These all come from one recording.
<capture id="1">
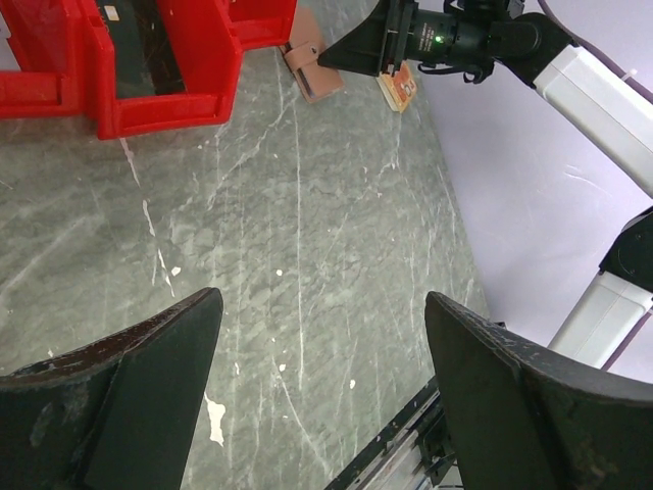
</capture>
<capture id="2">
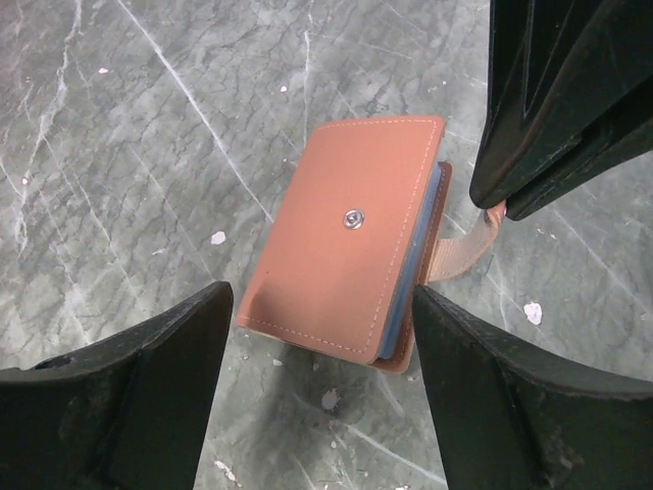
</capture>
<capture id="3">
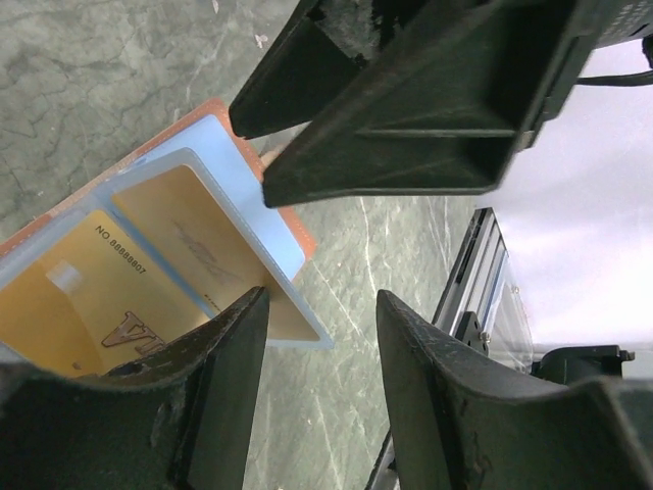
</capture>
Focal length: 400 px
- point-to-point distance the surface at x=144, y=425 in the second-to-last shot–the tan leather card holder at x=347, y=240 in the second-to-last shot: 4 in.
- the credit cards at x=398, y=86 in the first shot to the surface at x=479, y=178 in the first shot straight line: 10 in.
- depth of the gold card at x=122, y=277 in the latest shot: 6 in.
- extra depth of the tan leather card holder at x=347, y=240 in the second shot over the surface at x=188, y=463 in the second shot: 2 in.
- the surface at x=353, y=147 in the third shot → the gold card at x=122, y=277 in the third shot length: 4 in.
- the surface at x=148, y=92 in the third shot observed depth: 7 in.
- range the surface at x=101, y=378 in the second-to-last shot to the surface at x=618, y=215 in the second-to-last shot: 10 in.
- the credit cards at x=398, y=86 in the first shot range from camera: 26 in.
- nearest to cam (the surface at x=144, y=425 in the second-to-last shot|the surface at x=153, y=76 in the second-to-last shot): The surface at x=144, y=425 in the second-to-last shot.
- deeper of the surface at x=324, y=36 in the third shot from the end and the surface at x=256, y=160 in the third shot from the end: The surface at x=324, y=36 in the third shot from the end.
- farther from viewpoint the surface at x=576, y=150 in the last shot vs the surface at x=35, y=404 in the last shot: The surface at x=576, y=150 in the last shot.
